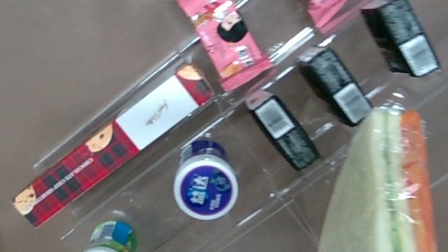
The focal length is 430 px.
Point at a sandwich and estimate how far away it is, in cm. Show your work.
Pixel: (378, 223)
Edges: (331, 199), (430, 199)
Span in the image = 430 - 331 = 99 px
Actual span ~ 7.6 cm
Depth = focal length * actual span / span in the image = 430 * 7.6 / 99 = 33.0 cm
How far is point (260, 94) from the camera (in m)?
0.395
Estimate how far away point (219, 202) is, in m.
0.368
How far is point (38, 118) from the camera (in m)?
0.544
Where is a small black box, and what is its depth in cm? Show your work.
Pixel: (396, 29)
Edges: (379, 47), (421, 26)
Span in the image = sqrt((421 - 379)**2 + (47 - 26)**2) = 47 px
Actual span ~ 3.9 cm
Depth = focal length * actual span / span in the image = 430 * 3.9 / 47 = 35.7 cm
